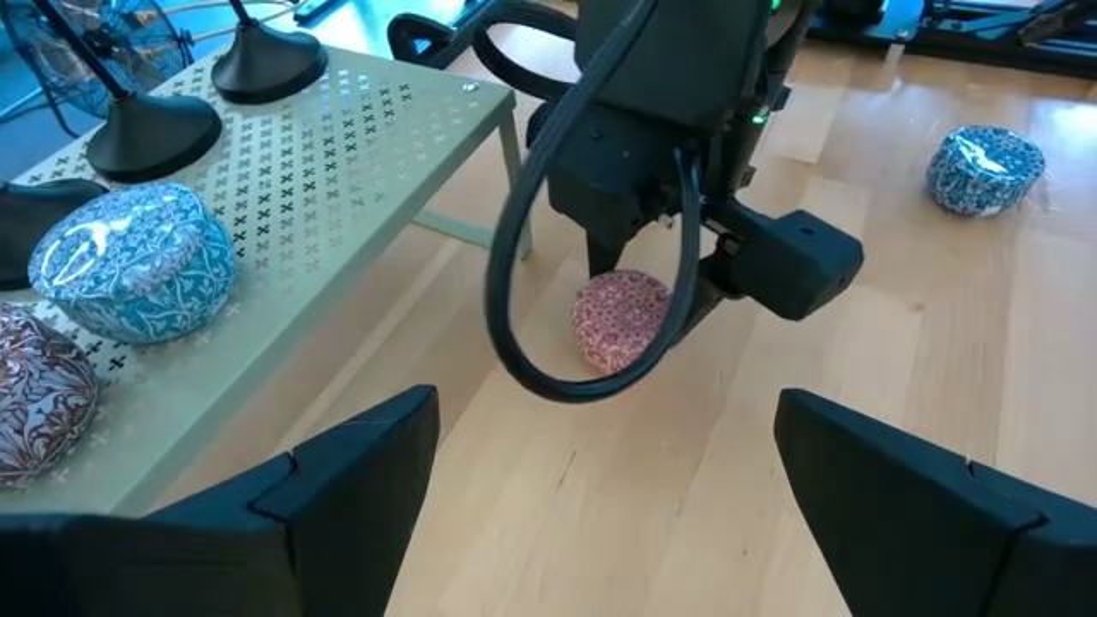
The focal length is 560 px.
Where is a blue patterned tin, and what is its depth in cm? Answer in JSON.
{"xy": [131, 263], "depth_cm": 19.5}
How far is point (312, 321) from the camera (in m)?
0.230
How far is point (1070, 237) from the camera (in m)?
0.387
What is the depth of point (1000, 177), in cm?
37.2
